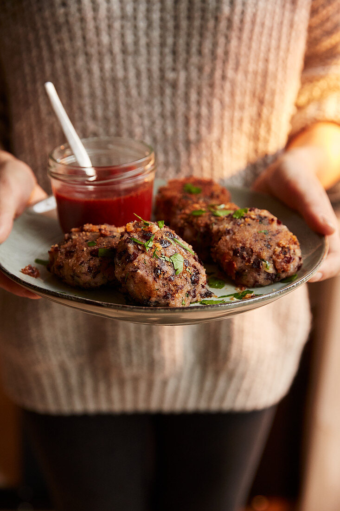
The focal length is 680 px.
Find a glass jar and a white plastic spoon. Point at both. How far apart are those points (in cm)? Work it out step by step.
Glass jar: pixel (106, 183), depth ≈ 53.0 cm
White plastic spoon: pixel (70, 132), depth ≈ 55.1 cm
Offset in the image plane ≈ 5.4 cm
Depth offset = 55.1 − 53.0 = 2.1 cm
Distance = √(offset in the image plane² + depth offset²) = √(5.4² + 2.1²) = 5.8 cm
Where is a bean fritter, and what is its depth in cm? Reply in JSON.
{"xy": [158, 267], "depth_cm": 46.1}
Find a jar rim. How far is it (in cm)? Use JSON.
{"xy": [132, 173], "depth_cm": 53.8}
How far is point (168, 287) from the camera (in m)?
0.456
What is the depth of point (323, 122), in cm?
65.1
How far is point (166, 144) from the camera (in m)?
0.632
